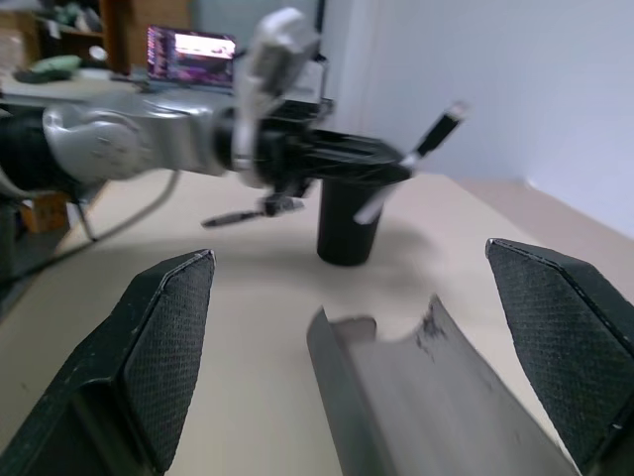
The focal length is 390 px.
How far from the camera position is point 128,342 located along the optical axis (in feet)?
0.197

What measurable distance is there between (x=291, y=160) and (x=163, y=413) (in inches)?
9.37

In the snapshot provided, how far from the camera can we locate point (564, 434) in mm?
71

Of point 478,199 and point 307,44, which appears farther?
point 478,199

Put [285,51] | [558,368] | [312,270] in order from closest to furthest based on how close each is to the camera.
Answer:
[558,368] → [285,51] → [312,270]

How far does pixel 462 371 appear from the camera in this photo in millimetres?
269

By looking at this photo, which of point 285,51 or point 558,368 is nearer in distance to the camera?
point 558,368

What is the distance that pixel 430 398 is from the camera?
265mm

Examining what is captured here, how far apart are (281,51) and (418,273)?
0.274 m

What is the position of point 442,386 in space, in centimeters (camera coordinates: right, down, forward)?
(9.0, 10.6, 27.3)

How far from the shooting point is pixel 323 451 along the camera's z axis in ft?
0.745

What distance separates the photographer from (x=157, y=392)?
0.214 ft

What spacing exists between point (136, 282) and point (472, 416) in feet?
0.822

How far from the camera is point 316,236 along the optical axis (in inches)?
18.55

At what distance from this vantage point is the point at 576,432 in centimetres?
6.7

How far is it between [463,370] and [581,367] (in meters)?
0.222

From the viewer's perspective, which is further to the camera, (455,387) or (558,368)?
(455,387)

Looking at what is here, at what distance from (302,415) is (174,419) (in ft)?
0.637

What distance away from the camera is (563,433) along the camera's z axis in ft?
0.233

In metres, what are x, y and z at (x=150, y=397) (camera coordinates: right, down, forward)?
(-0.027, 0.027, 0.063)

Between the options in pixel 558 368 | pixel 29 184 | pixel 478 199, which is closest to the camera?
pixel 558 368

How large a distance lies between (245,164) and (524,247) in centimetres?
23.3

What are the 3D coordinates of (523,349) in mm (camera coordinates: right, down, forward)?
(45, 25, 85)
